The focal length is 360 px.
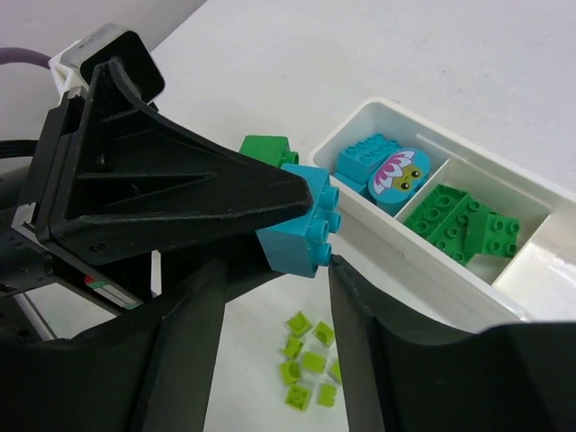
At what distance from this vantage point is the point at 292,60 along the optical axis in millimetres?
470

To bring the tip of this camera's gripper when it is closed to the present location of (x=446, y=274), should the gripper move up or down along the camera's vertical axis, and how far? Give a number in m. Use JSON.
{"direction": "down", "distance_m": 0.023}

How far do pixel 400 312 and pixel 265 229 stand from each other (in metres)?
0.057

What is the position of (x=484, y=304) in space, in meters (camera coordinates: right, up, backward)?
(0.137, -0.061, -0.249)

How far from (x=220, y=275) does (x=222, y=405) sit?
0.702 feet

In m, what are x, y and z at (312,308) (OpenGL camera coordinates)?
(0.020, -0.079, -0.315)

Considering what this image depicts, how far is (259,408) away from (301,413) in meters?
0.035

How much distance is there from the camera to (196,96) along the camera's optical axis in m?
0.484

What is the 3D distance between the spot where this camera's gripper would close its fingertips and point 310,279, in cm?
18.3

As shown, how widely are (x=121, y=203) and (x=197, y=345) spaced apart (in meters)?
0.063

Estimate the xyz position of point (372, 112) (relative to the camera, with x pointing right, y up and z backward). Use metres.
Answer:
(0.077, 0.100, -0.332)

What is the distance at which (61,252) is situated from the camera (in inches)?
4.61

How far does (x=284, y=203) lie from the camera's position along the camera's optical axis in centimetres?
12.1

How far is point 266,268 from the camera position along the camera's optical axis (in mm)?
153

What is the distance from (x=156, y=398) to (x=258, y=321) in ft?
0.842

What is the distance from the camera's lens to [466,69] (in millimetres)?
394

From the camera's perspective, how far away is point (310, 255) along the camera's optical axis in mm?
131

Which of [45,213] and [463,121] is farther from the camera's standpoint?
[463,121]

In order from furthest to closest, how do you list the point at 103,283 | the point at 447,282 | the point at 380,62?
1. the point at 380,62
2. the point at 447,282
3. the point at 103,283

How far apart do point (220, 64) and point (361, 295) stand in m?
0.487

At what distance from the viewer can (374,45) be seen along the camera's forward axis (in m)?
0.446

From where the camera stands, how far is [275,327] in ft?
1.036

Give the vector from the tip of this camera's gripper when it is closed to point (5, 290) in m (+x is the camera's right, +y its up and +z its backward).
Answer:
(-0.128, -0.014, -0.016)

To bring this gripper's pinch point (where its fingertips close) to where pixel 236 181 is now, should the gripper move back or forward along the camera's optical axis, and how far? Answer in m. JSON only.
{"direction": "back", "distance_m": 0.020}

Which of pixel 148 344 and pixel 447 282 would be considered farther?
pixel 447 282

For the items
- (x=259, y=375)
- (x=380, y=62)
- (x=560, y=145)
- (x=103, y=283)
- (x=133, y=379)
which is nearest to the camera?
(x=133, y=379)

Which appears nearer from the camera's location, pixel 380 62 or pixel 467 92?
pixel 467 92
